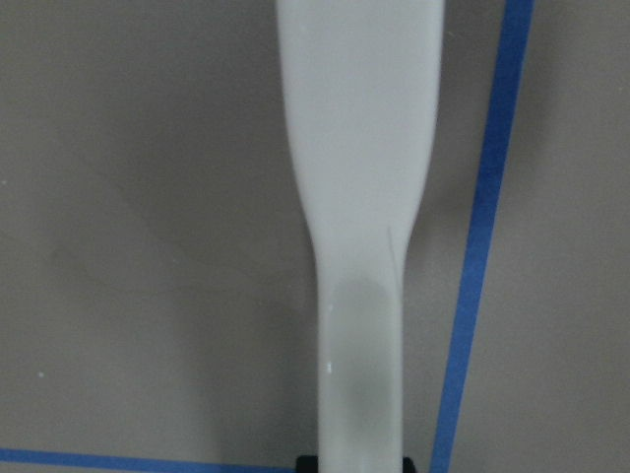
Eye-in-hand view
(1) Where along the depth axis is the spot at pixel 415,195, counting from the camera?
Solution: 6.0 inches
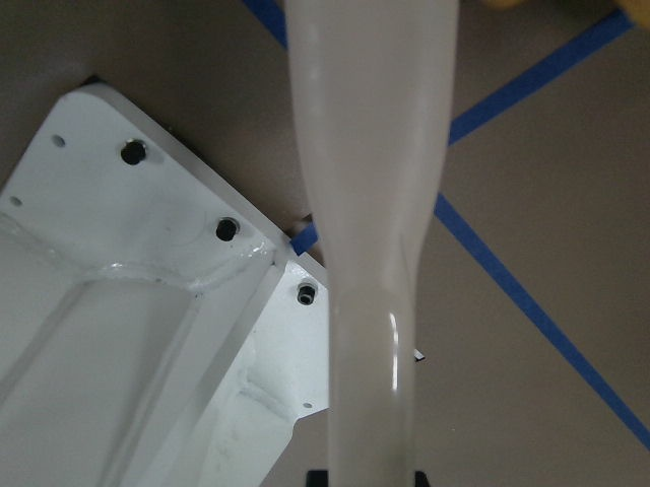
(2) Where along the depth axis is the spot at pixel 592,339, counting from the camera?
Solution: 11.4 inches
